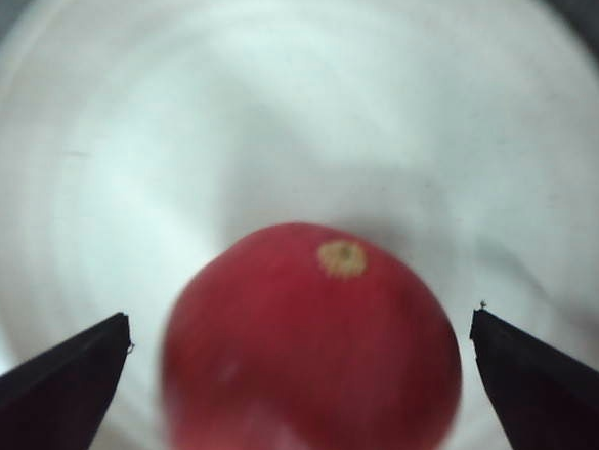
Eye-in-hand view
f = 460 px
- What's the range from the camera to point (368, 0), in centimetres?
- 13.0 centimetres
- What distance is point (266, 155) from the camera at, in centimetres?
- 15.1 centimetres
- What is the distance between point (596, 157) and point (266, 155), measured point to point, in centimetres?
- 9.7 centimetres
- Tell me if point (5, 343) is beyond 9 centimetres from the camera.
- Yes
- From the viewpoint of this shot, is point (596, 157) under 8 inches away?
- Yes
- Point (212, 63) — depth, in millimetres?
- 144 millimetres
